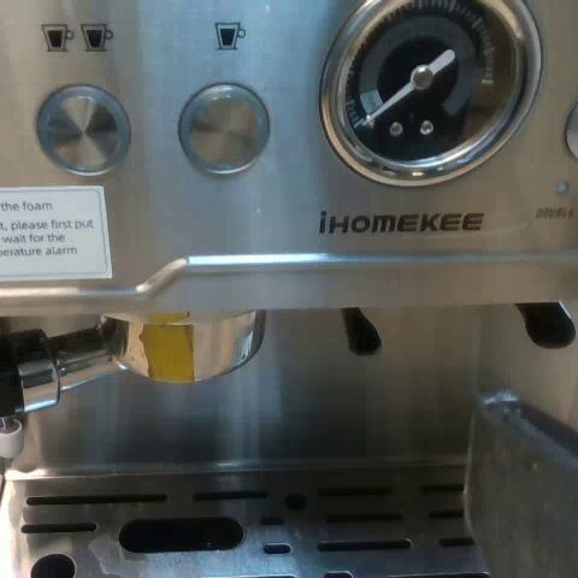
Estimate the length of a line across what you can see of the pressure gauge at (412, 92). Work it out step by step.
Physical size ≈ 4.8 cm
Edges: (322, 92), (535, 92)
Size in the image = 535 − 322 = 213 px
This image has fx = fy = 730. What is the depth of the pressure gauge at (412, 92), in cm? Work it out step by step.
Distance from the camera = focal length × physical size ÷ size in the image = 730 × 4.8 ÷ 213 = 16.5 cm
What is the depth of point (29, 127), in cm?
16.1
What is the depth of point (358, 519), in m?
0.338
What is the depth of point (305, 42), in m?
0.155
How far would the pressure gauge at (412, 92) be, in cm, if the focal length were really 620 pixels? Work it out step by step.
Distance from the camera = focal length × physical size ÷ size in the image = 620 × 4.8 ÷ 213 = 14.0 cm
